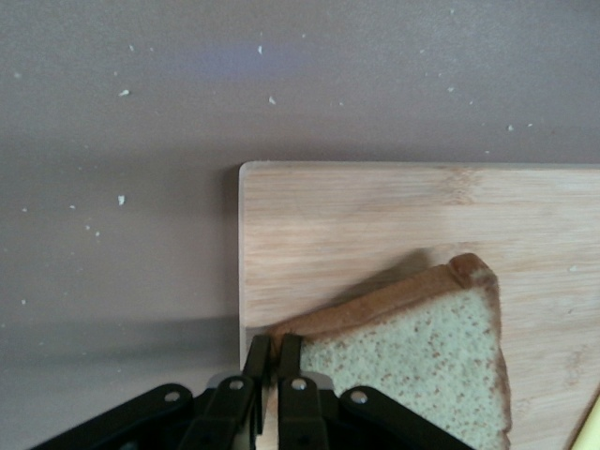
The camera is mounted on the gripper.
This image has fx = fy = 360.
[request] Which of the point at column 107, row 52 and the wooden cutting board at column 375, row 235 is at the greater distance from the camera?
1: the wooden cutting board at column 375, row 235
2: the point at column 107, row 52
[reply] 1
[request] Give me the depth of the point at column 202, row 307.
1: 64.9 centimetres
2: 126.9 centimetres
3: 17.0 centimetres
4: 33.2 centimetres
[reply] 3
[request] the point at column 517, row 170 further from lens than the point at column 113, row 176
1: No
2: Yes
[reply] 2
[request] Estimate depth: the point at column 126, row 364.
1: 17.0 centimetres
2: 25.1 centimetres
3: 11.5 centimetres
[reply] 1
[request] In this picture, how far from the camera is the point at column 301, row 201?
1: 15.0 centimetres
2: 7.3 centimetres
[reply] 1
